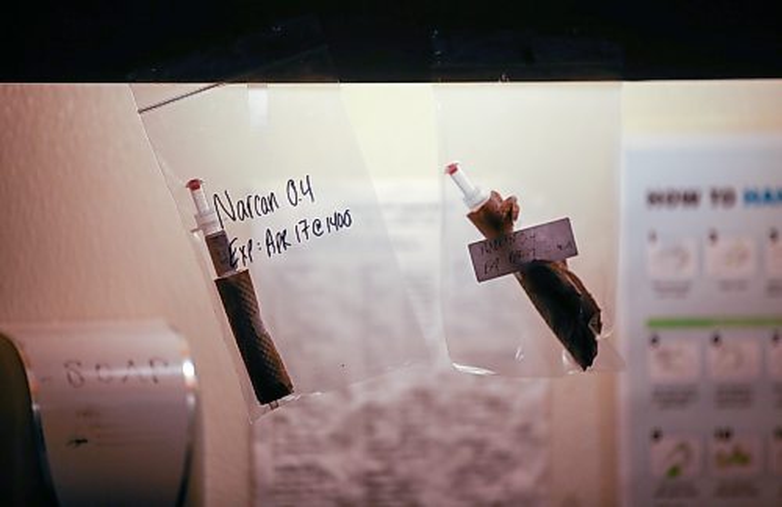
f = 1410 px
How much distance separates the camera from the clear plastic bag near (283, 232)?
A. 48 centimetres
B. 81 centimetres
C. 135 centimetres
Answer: B
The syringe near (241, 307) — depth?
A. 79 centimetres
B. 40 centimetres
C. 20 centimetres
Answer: A
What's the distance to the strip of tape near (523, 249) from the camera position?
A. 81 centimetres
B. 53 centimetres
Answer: A
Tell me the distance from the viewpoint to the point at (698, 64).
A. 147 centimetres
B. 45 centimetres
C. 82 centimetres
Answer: C
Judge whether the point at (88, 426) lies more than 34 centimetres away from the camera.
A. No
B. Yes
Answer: B
